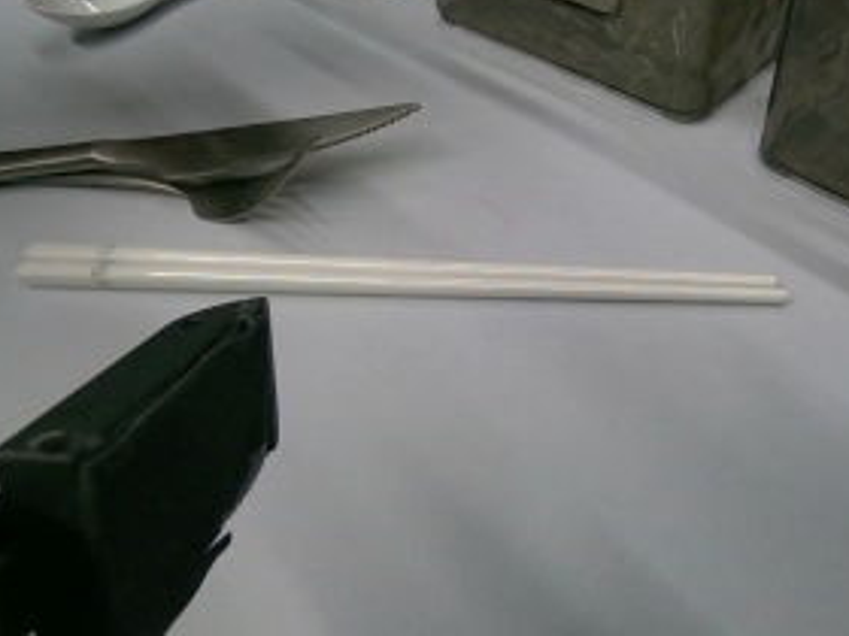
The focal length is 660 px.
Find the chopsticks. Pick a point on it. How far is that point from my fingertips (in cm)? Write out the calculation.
Where the fingertips would meet: at (566, 311), depth ≈ 11.2 cm
Chopsticks: at (404, 274), depth ≈ 20.8 cm
Forward = object depth − fingertip depth = 20.8 − 11.2 = 9.6 cm
Right of the fingertips ≈ -4.4 cm
Down from the fingertips ≈ -0.6 cm
Total distance = √(forward² + right² + down²) = √(9.6² + (-4.4)² + (-0.6)²) = 10.6 cm
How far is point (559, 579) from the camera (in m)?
0.143
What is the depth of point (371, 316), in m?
0.199
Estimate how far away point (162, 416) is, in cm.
6.7
